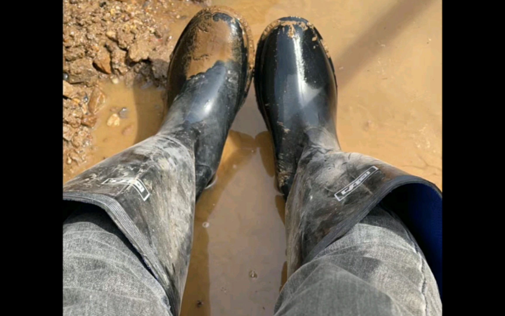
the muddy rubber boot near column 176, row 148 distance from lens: 0.766 m.
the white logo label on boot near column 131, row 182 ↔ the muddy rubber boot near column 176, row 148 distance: 0.144 m.
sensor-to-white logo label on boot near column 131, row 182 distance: 0.631 m.
